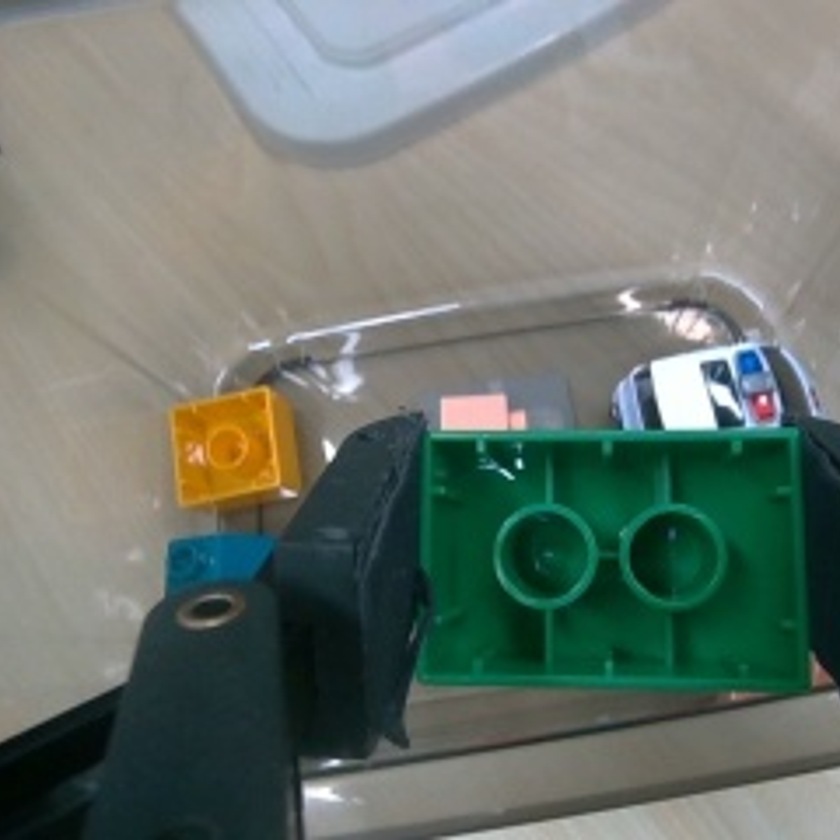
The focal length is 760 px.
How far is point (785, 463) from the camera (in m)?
0.09
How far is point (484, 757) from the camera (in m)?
0.10
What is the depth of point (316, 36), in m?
0.31
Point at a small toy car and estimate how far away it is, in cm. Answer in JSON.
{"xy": [736, 386], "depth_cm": 21.2}
